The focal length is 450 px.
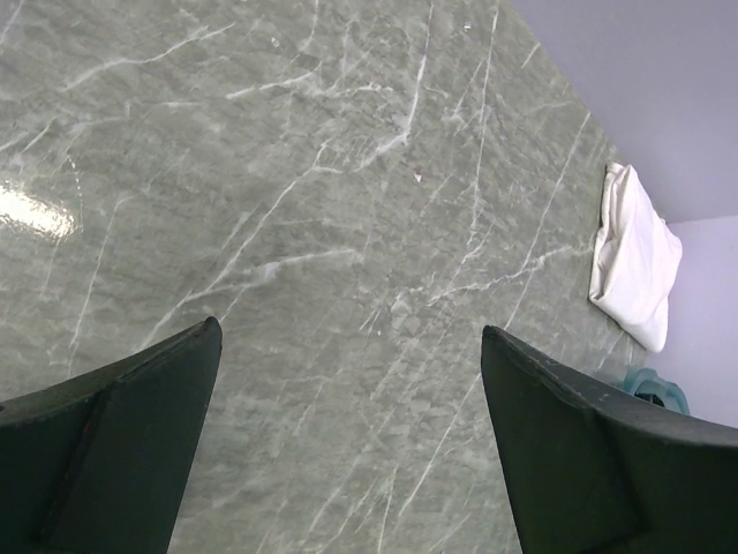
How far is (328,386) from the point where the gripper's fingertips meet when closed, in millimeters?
238

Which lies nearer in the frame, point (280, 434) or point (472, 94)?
point (280, 434)

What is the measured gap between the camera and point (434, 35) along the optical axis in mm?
467

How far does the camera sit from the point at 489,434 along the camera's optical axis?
506 mm

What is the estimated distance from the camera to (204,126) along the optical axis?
317 mm

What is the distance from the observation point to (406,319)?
432mm

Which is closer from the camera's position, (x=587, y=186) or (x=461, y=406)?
(x=461, y=406)

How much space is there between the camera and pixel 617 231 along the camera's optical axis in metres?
0.659

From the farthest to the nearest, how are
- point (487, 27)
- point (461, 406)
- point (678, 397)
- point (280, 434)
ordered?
1. point (678, 397)
2. point (487, 27)
3. point (461, 406)
4. point (280, 434)

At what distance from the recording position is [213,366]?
5.66 inches

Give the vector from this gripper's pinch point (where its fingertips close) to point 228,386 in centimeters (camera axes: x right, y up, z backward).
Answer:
(-9.4, -5.9, -17.4)

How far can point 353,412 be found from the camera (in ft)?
1.282

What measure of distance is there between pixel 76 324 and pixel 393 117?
1.030 feet

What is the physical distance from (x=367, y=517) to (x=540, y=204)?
423 mm

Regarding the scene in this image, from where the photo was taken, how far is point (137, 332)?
288mm

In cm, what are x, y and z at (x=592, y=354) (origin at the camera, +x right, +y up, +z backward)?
(33.1, -11.0, -66.1)

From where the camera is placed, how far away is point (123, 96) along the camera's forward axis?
28.6 cm

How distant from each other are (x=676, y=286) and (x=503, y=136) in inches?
20.79

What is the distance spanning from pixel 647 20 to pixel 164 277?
1.973 feet

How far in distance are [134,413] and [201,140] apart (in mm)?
263

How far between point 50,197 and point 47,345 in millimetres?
86

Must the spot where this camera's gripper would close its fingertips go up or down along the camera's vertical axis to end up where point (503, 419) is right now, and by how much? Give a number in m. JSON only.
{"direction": "down", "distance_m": 0.021}

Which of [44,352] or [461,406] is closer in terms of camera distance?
[44,352]

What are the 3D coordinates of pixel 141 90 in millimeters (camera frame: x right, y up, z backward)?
(-148, 124, -292)

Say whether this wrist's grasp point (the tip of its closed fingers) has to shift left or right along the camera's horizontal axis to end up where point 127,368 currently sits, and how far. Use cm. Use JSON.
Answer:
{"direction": "left", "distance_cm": 4.8}

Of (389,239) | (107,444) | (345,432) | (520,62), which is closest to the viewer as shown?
(107,444)

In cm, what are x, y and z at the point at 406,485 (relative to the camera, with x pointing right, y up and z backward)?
(3.7, -19.5, -42.7)
